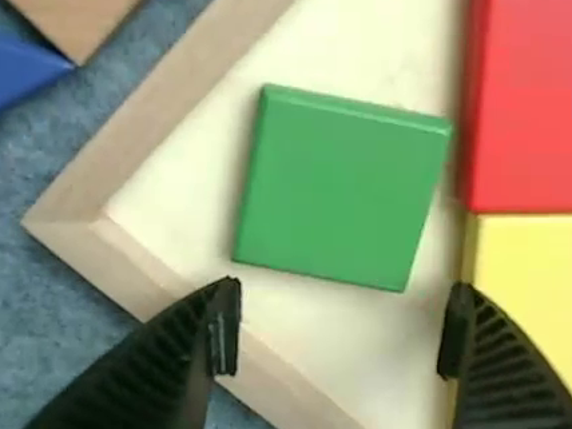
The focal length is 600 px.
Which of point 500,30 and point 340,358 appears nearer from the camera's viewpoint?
point 500,30

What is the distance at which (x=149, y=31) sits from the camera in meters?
0.11

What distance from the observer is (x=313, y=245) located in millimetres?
118

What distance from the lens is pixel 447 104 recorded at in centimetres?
11.5

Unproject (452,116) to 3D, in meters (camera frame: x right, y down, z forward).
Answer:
(0.032, -0.019, 0.116)

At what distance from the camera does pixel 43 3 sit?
0.10m

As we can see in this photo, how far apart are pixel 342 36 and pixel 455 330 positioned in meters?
0.06

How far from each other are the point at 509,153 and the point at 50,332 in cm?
10.4

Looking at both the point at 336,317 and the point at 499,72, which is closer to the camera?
the point at 499,72

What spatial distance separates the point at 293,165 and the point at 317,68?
1.9cm

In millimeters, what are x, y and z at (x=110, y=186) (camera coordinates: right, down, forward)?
(-35, -6, 119)

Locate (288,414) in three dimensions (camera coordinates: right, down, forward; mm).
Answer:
(0, 43, 133)

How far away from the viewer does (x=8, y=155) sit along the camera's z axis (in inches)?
4.83

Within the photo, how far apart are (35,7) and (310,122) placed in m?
0.05

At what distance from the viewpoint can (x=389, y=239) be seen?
4.61 inches

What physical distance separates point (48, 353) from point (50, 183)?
0.04m

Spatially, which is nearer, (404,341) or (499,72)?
(499,72)

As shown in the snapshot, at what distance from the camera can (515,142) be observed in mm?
109

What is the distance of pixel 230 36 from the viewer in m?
0.11

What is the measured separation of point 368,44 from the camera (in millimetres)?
111

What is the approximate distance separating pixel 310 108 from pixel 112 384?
56 mm
